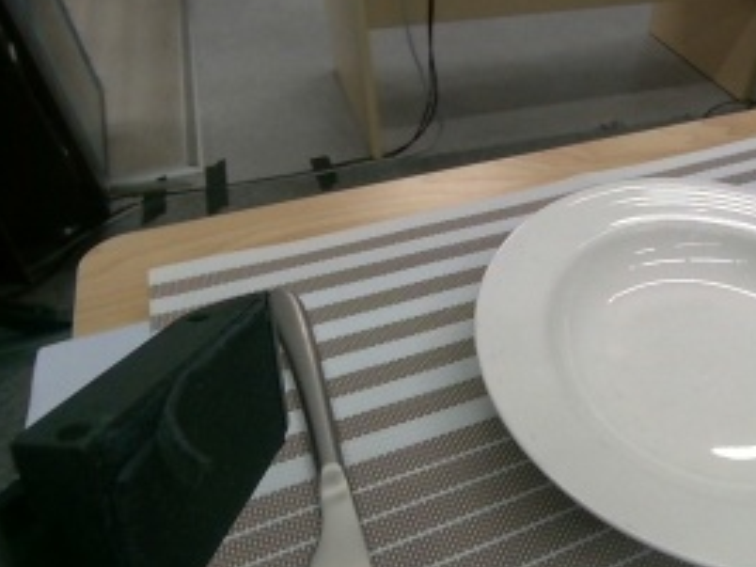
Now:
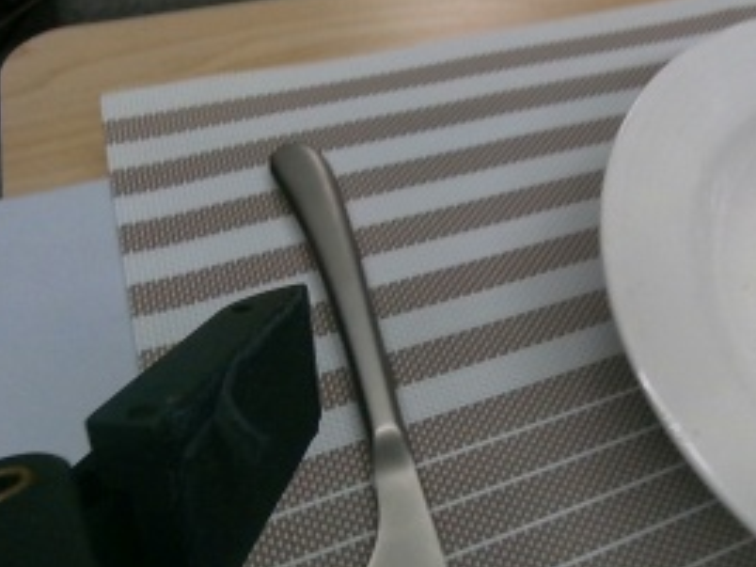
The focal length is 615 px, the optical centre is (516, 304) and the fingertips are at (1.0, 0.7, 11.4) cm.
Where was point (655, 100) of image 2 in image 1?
[519, 238]
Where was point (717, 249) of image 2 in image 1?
[570, 334]
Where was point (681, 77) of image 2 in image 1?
[538, 223]
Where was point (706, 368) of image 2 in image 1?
[548, 402]
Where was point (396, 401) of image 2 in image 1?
[340, 451]
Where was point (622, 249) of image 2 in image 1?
[489, 329]
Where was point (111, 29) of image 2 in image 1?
[158, 232]
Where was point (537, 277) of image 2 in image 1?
[448, 365]
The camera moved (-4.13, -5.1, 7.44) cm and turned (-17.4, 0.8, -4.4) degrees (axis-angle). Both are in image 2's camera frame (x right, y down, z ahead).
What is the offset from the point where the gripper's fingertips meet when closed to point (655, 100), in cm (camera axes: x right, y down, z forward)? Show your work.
In image 1: (519, 238)
Lens distortion: small
Without the rotation = (519, 238) rotated by (17.4, -0.8, 4.4) degrees = (523, 37)
Parallax in x = 523 - 655 = -132 px
Pixels from centre = 523 - 516 = 7 px
Depth = (focal length × move right - pixels from centre × move ahead) / parallax = (615 × (-4.13) - 7 × 7.44) / (-132) = (-2539.95 - 52.08) / (-132) = -2592.03 / (-132) = 19.6 cm
Right of the camera = (x - centre x) × depth / focal length = (655 - 516) × 19.6 / 615 = 4.4 cm
Down from the camera = (y - centre y) × depth / focal length = (100 - 304) × 19.6 / 615 = -6.5 cm
Offset = (right, down, depth) - fingertips = (4.4, -6.5, 19.6) - (1.0, 0.7, 11.4) = (3.4, -7.2, 8.2) cm
Would the fingertips close on that exact spot? no
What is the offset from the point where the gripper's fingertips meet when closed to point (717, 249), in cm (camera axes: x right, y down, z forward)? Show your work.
In image 1: (570, 334)
Lens distortion: small
Without the rotation = (570, 334) rotated by (17.4, -0.8, 4.4) degrees = (568, 148)
Parallax in x = 568 - 717 = -149 px
Pixels from centre = 568 - 516 = 52 px
Depth = (focal length × move right - pixels from centre × move ahead) / parallax = (615 × (-4.13) - 52 × 7.44) / (-149) = (-2539.95 - 386.88) / (-149) = -2926.83 / (-149) = 19.6 cm
Right of the camera = (x - centre x) × depth / focal length = (717 - 516) × 19.6 / 615 = 6.4 cm
Down from the camera = (y - centre y) × depth / focal length = (249 - 304) × 19.6 / 615 = -1.8 cm
Offset = (right, down, depth) - fingertips = (6.4, -1.8, 19.6) - (1.0, 0.7, 11.4) = (5.4, -2.5, 8.2) cm
Would the fingertips close on that exact spot? no
